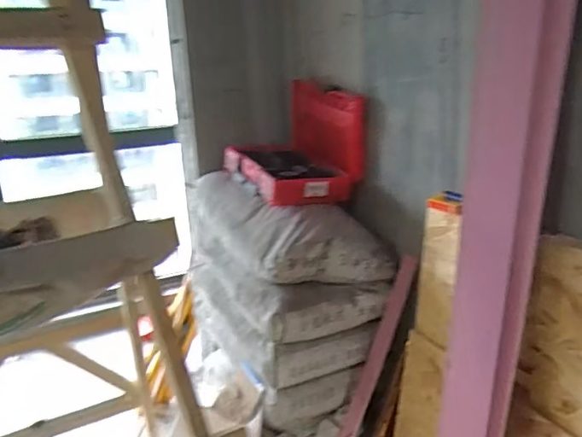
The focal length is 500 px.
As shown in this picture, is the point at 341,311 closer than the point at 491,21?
No

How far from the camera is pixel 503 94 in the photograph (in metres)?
0.907

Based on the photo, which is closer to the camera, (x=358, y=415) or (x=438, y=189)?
(x=438, y=189)

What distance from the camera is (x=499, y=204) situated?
902 mm

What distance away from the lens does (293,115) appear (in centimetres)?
176.5

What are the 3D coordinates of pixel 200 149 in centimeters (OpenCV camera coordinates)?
(-30.9, -23.6, 173.2)

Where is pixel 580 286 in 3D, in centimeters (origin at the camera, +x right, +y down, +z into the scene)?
(49.1, 11.5, 85.6)

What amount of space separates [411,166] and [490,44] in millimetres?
418

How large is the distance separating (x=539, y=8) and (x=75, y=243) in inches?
31.73

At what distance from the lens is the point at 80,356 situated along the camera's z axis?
1.301m

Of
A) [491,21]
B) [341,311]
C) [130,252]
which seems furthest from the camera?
[341,311]

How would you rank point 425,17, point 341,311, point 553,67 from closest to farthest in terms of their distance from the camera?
point 553,67 → point 425,17 → point 341,311

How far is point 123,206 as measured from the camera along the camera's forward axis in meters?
0.757

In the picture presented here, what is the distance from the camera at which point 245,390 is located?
1.377 m

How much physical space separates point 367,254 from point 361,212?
0.183m

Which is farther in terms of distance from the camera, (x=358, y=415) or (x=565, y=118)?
(x=358, y=415)

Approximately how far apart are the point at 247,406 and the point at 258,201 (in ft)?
1.859

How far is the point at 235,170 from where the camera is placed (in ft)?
5.173

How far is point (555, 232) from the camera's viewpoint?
36.87 inches

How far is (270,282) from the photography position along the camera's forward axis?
4.078 ft

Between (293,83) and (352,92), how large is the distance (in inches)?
11.87

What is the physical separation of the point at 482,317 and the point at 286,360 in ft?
1.748

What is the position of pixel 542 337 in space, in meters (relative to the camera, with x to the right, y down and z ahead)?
(0.460, 0.218, 0.922)
